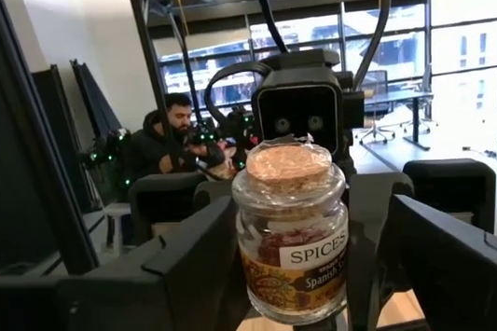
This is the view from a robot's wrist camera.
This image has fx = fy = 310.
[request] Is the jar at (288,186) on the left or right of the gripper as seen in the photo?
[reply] Left
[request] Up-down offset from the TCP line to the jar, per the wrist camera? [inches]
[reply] Up by 0.8 in
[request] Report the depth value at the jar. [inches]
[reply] Approx. 3.3 in
